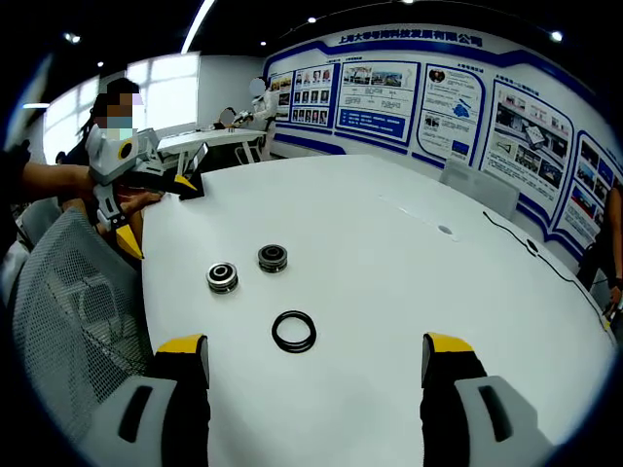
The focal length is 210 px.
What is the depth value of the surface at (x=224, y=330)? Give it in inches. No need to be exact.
8 inches
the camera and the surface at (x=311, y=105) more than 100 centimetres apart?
Yes
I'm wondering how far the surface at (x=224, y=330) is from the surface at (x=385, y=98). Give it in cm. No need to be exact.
263 centimetres
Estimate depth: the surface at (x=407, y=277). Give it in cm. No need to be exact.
29 centimetres
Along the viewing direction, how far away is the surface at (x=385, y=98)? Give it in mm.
1903 millimetres
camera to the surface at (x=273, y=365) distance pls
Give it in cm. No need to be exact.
17 centimetres
